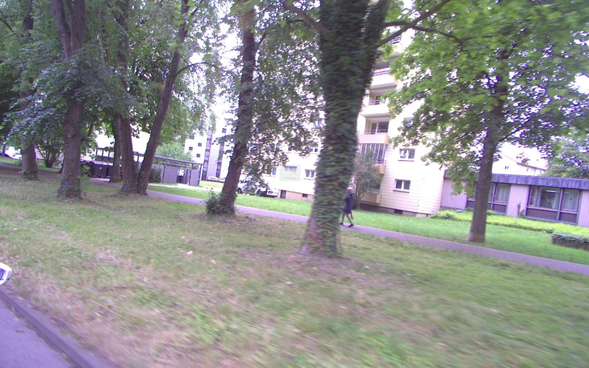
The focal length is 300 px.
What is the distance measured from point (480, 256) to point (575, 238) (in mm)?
9775

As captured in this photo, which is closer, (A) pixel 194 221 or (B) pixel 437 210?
(A) pixel 194 221

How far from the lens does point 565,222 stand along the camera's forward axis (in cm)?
2255

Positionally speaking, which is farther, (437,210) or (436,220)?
(437,210)

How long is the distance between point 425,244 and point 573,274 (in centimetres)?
399

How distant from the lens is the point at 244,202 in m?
20.4

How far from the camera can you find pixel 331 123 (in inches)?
205

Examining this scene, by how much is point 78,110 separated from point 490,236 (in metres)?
18.9

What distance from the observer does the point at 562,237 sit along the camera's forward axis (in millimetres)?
15259

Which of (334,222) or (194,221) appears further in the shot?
(194,221)

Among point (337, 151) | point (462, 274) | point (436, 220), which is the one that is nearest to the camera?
point (337, 151)

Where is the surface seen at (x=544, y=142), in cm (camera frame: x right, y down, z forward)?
(1088, -209, 1321)

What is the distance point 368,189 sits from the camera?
29616 millimetres

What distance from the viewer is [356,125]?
17.9 feet

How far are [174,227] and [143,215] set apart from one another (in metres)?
2.07

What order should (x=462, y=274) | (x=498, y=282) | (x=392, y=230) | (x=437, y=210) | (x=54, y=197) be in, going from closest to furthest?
(x=498, y=282) → (x=462, y=274) → (x=54, y=197) → (x=392, y=230) → (x=437, y=210)

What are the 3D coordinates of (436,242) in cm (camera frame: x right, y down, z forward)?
(549, 188, 1179)

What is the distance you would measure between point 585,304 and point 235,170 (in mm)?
10288

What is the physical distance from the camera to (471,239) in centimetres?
1374

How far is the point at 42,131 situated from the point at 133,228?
19.4 ft

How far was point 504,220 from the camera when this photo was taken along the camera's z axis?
22125mm

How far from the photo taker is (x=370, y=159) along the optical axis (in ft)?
84.0

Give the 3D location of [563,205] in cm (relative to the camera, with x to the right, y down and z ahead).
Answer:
(2018, 97, 2280)
